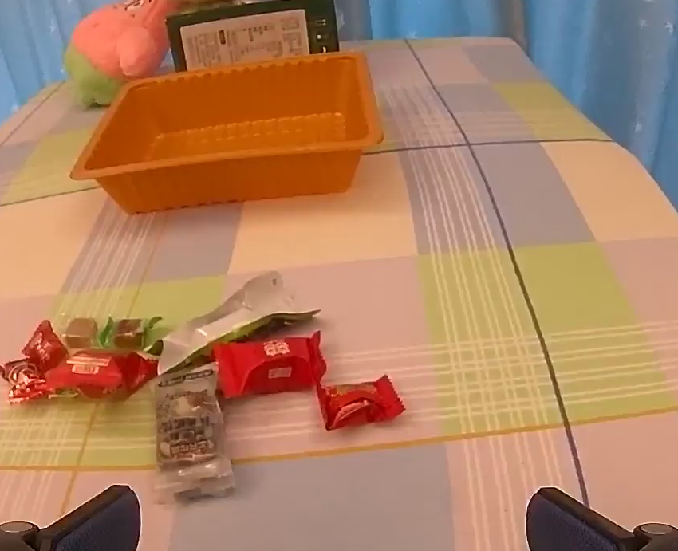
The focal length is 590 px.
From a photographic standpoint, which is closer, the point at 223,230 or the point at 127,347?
the point at 127,347

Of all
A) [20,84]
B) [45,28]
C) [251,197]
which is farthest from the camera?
[20,84]

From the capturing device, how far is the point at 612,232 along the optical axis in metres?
0.463

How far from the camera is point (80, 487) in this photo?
1.022 feet

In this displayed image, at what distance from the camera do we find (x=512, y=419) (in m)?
0.328

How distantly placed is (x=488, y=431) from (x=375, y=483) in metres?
0.072

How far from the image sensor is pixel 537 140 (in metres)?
0.595

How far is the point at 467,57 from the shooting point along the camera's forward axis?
0.814 meters

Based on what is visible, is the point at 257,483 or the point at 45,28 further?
the point at 45,28

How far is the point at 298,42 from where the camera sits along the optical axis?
693 mm

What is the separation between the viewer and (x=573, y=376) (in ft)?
1.142

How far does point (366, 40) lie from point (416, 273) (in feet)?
1.958

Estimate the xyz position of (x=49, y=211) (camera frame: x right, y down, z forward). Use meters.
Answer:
(-0.300, -0.073, 0.571)

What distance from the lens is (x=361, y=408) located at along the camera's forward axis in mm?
328

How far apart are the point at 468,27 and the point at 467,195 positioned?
0.585 metres

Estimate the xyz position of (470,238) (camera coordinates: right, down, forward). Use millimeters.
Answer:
(104, -31, 469)

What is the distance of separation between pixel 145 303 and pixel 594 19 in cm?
88.6

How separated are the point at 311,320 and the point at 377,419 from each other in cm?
10.1

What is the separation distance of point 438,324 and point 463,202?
0.157m

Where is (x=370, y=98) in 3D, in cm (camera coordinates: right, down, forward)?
(2.9, -16.5, 53.8)

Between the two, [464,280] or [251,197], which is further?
[251,197]

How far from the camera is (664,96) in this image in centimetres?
89.1

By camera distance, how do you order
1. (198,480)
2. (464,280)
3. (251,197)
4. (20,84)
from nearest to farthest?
1. (198,480)
2. (464,280)
3. (251,197)
4. (20,84)
